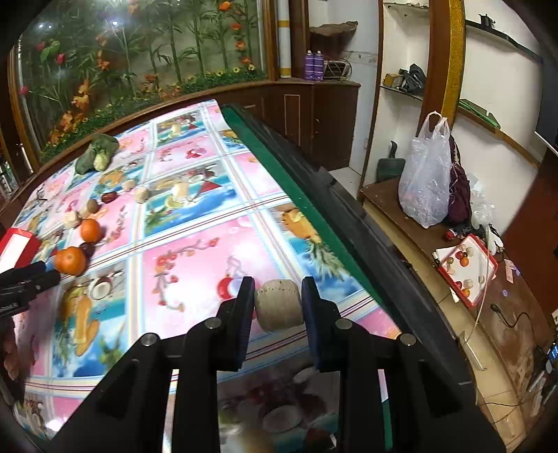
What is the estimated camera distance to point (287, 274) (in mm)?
165

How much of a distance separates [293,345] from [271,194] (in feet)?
0.538

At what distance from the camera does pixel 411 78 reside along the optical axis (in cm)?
66.8

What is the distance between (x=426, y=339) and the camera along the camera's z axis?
0.358 feet

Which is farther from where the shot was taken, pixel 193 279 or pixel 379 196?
pixel 379 196

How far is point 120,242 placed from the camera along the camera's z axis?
0.652ft

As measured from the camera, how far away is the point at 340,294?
0.147m

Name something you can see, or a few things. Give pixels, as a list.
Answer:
- red box (17, 244)

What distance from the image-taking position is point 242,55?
3.180 ft

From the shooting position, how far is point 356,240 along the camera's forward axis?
18.1 centimetres

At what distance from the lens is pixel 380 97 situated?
2.709 feet

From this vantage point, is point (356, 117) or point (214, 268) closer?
point (214, 268)

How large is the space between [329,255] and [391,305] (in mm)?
66

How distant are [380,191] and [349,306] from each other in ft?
2.853

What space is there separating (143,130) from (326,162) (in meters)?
1.299

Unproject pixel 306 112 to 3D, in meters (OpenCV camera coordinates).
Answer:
(0.183, -0.729, 1.182)

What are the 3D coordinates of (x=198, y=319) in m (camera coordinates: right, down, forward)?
(-0.057, 0.065, 0.140)

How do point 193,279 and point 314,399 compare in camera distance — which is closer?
point 314,399
